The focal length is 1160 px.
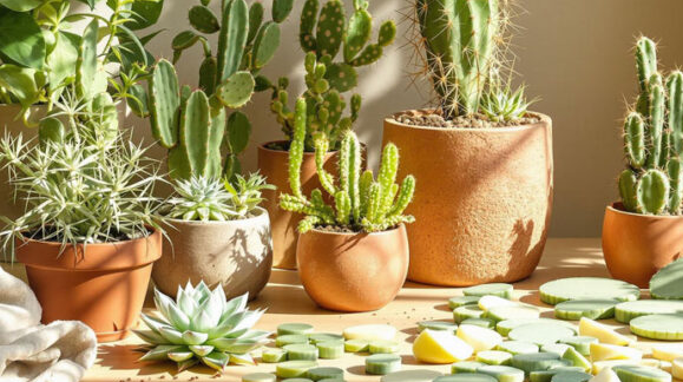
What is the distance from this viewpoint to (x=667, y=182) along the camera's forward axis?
6.43ft

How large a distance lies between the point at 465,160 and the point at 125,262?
614mm

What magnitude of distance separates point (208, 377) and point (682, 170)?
91 cm

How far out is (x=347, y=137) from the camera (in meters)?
1.88

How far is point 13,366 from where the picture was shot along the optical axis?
5.08 ft

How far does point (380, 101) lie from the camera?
246 cm

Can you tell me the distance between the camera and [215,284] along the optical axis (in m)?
1.90

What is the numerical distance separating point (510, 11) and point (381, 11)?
0.27 m

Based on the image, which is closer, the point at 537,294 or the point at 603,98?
the point at 537,294

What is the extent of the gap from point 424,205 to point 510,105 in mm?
244

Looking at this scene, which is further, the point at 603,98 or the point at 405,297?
the point at 603,98

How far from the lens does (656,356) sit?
1597 mm

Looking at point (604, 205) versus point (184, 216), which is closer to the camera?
point (184, 216)

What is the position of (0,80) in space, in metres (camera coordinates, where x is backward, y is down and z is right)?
(-2.08, -0.19, -0.60)

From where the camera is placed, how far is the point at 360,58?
2198mm

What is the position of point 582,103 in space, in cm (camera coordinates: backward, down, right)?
(-244, -19, 51)

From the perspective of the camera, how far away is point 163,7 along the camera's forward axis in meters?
2.43

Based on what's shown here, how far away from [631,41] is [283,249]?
33.9 inches

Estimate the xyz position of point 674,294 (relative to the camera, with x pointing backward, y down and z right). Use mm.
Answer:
(-1855, 167, 536)

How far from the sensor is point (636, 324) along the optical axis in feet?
5.65

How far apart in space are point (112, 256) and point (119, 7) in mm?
569
